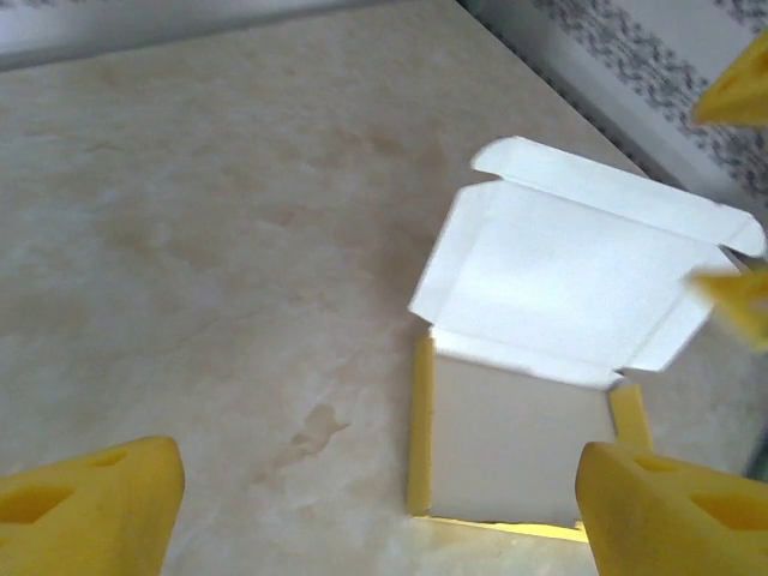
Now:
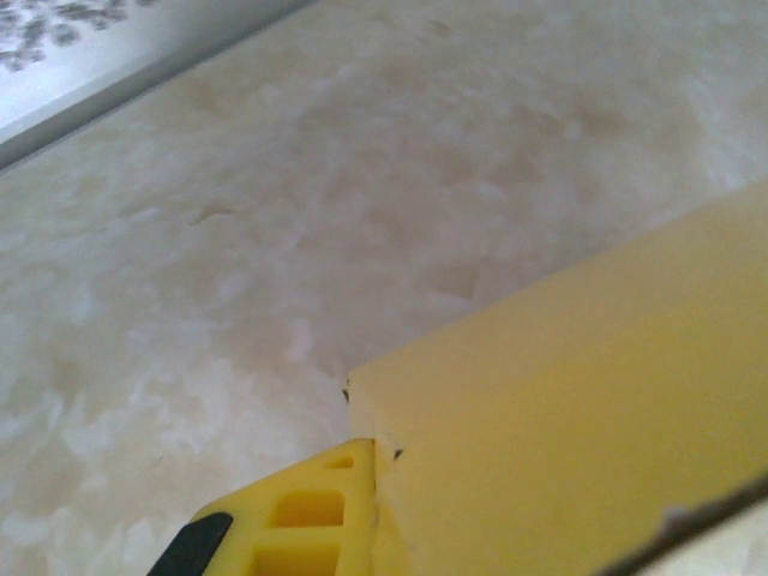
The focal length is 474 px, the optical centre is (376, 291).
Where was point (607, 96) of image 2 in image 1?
[392, 132]
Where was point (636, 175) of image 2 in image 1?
[403, 177]
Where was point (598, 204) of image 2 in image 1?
[377, 188]
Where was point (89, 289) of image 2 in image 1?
out of view
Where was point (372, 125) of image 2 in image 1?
[233, 117]
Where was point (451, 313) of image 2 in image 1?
[272, 233]
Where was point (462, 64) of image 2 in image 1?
[301, 95]
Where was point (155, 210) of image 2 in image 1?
[54, 137]
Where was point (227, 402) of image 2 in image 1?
[95, 265]
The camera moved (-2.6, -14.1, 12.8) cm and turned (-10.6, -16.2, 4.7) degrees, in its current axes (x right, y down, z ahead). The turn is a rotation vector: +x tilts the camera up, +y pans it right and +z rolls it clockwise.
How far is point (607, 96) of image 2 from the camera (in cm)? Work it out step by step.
Match in image 1: (392, 132)
Lens distortion: small
Without the rotation = (392, 132) rotated by (10.6, 16.2, -4.7) degrees = (520, 8)
Parallax in y = 8 - 96 = -88 px
Pixels from centre = 8 - 291 = -283 px
Depth = (focal length × move down - pixels from centre × move ahead) / parallax = (474 × (-14.1) - (-283) × 12.8) / (-88) = (-6683.4 - (-3622.4)) / (-88) = -3061 / (-88) = 34.8 cm
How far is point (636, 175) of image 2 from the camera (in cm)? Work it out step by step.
Match in image 1: (403, 177)
Lens distortion: small
Without the rotation = (403, 177) rotated by (10.6, 16.2, -4.7) degrees = (536, 60)
Parallax in y = 60 - 175 = -115 px
Pixels from centre = 60 - 291 = -231 px
Depth = (focal length × move down - pixels from centre × move ahead) / parallax = (474 × (-14.1) - (-231) × 12.8) / (-115) = (-6683.4 - (-2956.8)) / (-115) = -3726.6 / (-115) = 32.4 cm
